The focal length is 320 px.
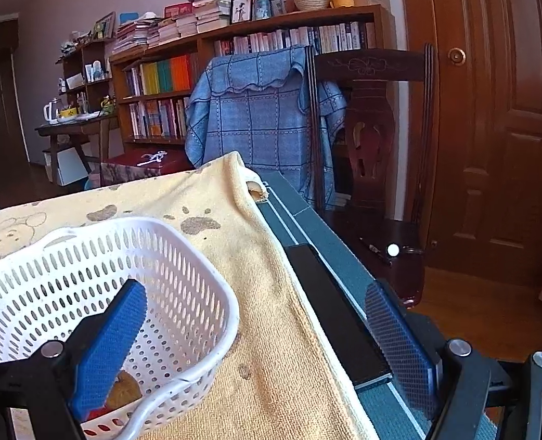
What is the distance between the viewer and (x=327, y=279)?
26.9 centimetres

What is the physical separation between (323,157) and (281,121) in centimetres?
19.0

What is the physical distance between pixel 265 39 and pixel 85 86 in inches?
67.57

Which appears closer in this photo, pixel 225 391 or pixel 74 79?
pixel 225 391

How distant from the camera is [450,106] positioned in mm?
1058

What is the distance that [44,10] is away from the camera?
2489 mm

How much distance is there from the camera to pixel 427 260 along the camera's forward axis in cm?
135.9

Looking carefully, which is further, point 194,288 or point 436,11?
point 436,11

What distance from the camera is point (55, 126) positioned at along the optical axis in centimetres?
192.0

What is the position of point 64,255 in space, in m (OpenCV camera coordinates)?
(-0.158, 0.030, 0.209)

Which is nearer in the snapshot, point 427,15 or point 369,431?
point 369,431

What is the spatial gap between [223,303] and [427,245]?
1392 millimetres

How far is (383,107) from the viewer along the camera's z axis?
2.867ft

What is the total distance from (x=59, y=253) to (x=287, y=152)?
942mm

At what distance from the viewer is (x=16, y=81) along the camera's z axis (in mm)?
3664

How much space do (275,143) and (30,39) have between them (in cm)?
432.7

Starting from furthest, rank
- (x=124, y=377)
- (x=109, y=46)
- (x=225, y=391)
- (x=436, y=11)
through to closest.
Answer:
(x=109, y=46), (x=436, y=11), (x=225, y=391), (x=124, y=377)

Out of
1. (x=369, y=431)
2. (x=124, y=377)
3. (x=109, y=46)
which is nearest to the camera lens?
(x=369, y=431)

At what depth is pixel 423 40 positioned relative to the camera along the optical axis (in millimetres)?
999

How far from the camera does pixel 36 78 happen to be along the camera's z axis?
10.111ft

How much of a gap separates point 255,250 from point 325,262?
0.226 feet

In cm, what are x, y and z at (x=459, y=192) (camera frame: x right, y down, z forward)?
(79.0, -10.3, 117.1)

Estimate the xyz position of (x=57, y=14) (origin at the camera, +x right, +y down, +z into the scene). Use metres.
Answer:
(-2.254, -2.164, 2.315)
